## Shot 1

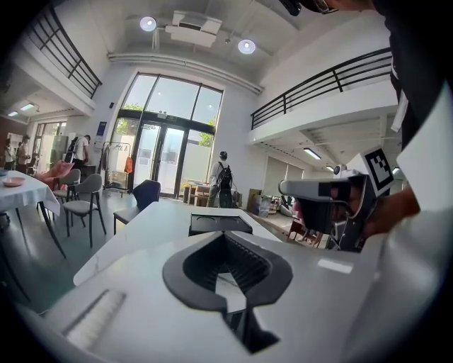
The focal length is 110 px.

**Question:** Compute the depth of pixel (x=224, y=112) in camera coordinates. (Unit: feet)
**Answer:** Its depth is about 11.9 feet.

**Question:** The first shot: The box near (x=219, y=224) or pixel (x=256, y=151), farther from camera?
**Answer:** My answer is pixel (x=256, y=151).

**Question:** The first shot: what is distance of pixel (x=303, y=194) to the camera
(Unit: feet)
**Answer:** About 0.5 feet.

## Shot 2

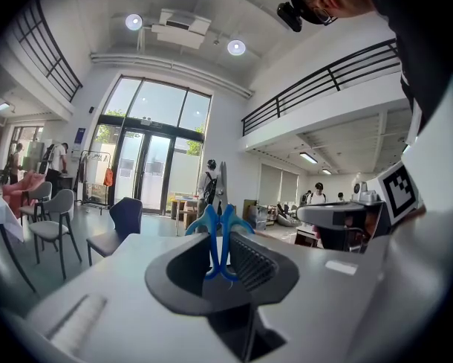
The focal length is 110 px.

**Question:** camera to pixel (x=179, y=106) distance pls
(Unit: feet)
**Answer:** It's roughly 10.6 feet from the lens.

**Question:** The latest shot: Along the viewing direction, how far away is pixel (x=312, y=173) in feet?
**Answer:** Looks like 18.2 feet.

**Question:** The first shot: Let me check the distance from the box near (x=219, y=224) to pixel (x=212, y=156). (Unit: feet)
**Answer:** My estimate is 11.1 feet.

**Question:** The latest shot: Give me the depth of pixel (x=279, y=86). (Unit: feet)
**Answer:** About 8.6 feet.

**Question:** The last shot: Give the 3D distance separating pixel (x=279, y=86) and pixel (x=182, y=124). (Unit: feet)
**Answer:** approx 10.8 feet

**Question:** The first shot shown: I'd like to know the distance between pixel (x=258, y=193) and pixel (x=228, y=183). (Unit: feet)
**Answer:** I'd say 9.3 feet.

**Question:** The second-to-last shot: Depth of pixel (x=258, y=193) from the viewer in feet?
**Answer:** 14.8 feet, roughly.

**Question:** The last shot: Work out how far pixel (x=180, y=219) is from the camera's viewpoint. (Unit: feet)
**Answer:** 9.8 feet, roughly.

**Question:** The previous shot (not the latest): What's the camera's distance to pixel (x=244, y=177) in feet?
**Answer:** Maybe 13.7 feet.

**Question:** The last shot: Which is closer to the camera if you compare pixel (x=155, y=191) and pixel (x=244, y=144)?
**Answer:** pixel (x=155, y=191)

